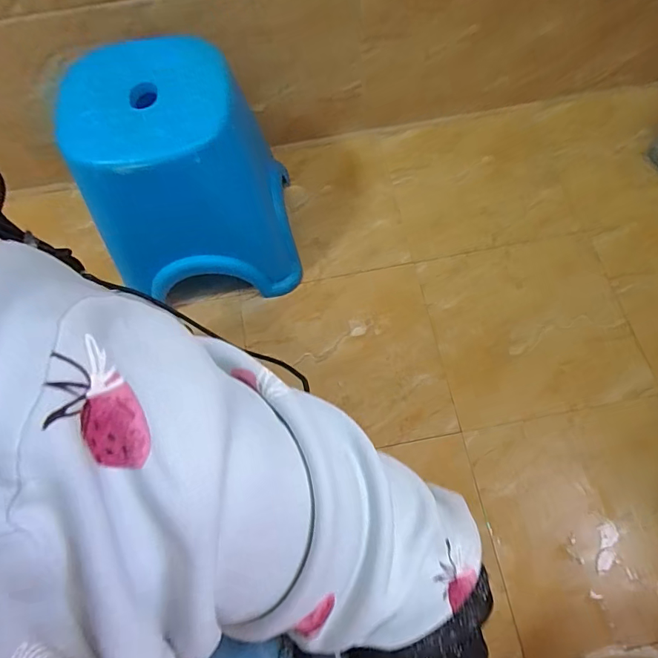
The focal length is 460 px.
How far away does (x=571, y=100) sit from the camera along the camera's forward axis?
0.968 m

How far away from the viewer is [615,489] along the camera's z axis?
1.972 feet

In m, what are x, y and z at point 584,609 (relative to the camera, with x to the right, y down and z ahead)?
(0.326, 0.358, 0.541)

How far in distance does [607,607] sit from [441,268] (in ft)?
1.805

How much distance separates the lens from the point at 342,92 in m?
0.899

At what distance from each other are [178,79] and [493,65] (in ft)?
1.898

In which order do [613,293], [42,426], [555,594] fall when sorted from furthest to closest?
[613,293], [555,594], [42,426]

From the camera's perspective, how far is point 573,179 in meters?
0.875

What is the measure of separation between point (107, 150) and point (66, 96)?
126mm

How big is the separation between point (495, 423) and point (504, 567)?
195mm

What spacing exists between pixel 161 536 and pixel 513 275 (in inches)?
30.05

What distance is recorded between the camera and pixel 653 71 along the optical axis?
93.9 cm

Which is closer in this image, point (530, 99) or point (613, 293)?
point (613, 293)

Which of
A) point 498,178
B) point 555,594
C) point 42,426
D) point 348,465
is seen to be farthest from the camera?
point 498,178

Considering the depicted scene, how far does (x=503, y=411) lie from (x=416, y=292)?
0.241 m

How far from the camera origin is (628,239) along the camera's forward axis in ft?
2.599

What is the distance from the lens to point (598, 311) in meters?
0.726

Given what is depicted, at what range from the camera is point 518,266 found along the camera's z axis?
2.597 ft

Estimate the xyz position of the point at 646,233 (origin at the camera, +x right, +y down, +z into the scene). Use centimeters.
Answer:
(55.0, -16.2, 79.5)

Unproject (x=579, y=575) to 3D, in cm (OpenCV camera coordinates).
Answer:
(32.8, 32.2, 56.0)

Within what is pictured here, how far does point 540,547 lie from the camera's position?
578 millimetres

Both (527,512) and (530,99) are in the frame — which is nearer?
(527,512)

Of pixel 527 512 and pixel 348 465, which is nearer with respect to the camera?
pixel 348 465
